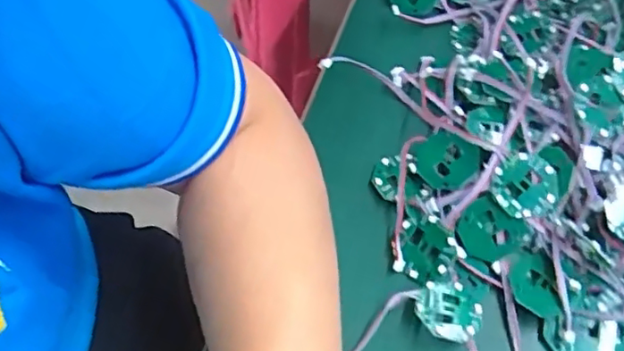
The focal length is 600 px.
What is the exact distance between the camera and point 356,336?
0.31 meters

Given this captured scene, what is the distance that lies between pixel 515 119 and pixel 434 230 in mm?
81

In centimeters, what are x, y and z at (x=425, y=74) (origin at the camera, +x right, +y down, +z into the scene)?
(6.9, -6.2, 36.0)

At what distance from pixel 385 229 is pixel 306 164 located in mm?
67

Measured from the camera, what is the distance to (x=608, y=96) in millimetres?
325

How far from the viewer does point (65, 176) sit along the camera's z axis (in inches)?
9.82

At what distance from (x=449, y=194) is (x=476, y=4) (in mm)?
151

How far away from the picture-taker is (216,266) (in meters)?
0.28

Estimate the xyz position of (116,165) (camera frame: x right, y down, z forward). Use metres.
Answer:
(-0.080, -0.004, 0.255)

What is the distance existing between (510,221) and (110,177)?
0.662 feet

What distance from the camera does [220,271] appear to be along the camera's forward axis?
277 mm

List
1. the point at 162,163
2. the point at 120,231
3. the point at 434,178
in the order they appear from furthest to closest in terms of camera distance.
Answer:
the point at 120,231, the point at 434,178, the point at 162,163

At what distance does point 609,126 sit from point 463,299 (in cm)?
12.7

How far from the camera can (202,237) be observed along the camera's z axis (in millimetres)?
281

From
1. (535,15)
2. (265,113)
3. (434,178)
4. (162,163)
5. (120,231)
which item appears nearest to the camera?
(162,163)

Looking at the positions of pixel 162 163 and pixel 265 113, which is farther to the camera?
pixel 265 113

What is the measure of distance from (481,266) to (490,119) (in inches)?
3.52

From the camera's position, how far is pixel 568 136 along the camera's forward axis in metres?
0.33

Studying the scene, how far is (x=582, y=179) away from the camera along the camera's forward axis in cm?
31.6

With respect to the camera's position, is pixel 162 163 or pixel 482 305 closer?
pixel 162 163

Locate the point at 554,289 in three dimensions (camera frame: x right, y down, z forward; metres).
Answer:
(0.126, 0.060, 0.303)

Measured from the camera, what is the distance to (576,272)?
0.31 meters

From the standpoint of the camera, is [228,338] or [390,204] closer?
[228,338]
